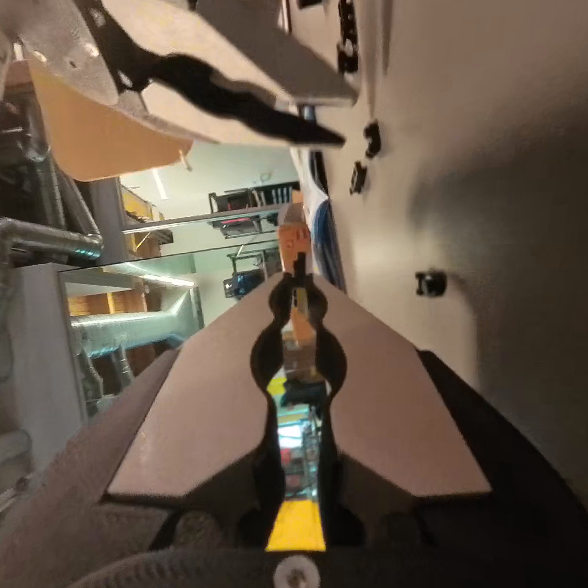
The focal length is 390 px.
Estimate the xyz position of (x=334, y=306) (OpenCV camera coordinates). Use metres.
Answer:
(0.012, 0.004, 0.113)

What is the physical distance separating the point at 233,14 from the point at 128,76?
73mm

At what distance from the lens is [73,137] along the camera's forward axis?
23.56 inches

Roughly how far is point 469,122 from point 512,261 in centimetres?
3.7

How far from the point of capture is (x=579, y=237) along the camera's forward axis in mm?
64

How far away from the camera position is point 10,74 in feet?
9.28

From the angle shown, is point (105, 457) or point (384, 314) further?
point (384, 314)

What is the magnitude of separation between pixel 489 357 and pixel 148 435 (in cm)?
8.2

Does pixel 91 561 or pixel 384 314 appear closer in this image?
pixel 91 561

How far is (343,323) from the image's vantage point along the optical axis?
10.5cm

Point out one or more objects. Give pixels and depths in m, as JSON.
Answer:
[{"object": "pale table", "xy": [565, 105], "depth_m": 0.064}]

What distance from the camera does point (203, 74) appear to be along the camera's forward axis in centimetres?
19.0

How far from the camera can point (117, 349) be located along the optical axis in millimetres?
4465

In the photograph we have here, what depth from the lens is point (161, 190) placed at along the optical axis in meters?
5.00

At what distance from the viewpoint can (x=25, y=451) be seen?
2.74m

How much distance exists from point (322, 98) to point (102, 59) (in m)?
0.10

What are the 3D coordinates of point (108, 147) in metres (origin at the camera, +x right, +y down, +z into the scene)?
(-0.267, -0.211, 0.588)
